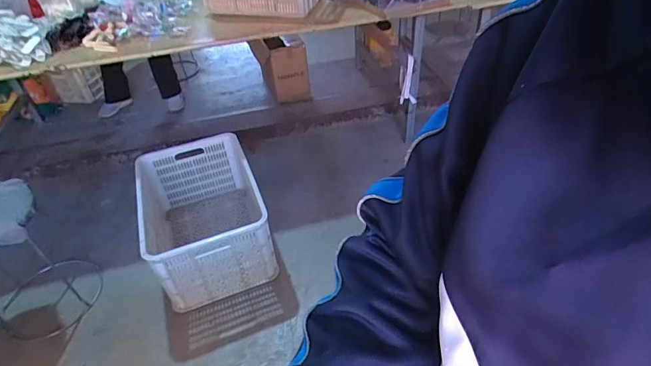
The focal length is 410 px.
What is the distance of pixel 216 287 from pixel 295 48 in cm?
132.1

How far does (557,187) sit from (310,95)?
2.407 metres

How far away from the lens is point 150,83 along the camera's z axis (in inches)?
97.59

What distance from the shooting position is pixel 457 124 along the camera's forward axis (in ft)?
0.797

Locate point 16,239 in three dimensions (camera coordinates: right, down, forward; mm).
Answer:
(-917, 166, 1252)

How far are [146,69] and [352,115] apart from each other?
1255mm

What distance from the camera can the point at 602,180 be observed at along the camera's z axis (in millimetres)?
179

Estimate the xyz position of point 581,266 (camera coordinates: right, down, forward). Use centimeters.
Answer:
(11.4, 3.7, 18.0)

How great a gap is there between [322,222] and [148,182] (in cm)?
72.1

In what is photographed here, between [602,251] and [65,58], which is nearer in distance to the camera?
[602,251]

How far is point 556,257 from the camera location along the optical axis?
188mm

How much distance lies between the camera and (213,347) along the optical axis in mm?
1383

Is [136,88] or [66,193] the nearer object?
[66,193]

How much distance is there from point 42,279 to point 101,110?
1222 millimetres

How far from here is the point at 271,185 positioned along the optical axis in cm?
181.8

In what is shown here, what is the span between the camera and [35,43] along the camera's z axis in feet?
4.870

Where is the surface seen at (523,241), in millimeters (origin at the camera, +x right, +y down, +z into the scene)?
(97, 29, 199)

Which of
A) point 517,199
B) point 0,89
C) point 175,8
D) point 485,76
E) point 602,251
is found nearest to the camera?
point 602,251

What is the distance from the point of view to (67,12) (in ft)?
5.416

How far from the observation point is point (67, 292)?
58.99 inches

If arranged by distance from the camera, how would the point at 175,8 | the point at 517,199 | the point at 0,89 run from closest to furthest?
the point at 517,199
the point at 175,8
the point at 0,89

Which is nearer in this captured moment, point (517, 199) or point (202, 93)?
point (517, 199)

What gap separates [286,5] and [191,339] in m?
1.281
